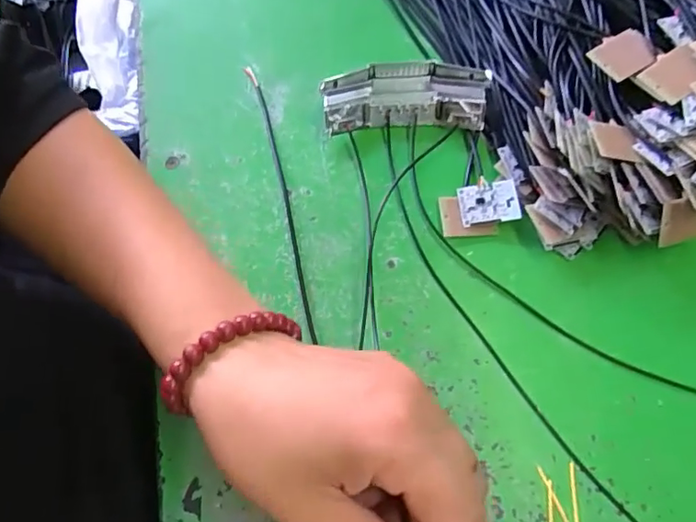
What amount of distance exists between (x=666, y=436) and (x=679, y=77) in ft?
0.62

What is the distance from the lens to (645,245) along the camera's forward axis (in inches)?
12.21

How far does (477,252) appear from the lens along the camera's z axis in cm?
31.4

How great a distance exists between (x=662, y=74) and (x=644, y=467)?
0.21m

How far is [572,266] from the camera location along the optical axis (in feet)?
1.02

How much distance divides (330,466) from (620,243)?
0.22 meters

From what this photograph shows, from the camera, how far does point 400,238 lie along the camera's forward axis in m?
0.32

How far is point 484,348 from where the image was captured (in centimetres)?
29.6

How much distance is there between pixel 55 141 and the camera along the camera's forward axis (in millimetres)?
253

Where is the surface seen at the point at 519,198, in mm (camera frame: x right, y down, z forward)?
(100, -36, 320)

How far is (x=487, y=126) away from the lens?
338 mm

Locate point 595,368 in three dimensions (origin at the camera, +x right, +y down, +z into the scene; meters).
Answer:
(0.131, 0.057, 0.294)

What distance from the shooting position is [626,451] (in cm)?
28.0

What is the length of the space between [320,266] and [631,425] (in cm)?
18.2

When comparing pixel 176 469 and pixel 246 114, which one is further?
pixel 246 114

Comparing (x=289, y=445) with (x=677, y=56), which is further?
(x=677, y=56)

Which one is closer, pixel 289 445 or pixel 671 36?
pixel 289 445

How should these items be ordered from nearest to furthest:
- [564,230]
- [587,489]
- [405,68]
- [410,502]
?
[410,502] → [587,489] → [564,230] → [405,68]

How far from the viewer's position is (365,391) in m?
0.19

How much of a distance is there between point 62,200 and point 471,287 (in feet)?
0.71

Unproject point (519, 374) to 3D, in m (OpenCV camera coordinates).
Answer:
(0.091, 0.060, 0.292)

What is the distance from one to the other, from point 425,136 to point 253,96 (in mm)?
116

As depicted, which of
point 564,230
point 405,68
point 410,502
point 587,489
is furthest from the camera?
point 405,68
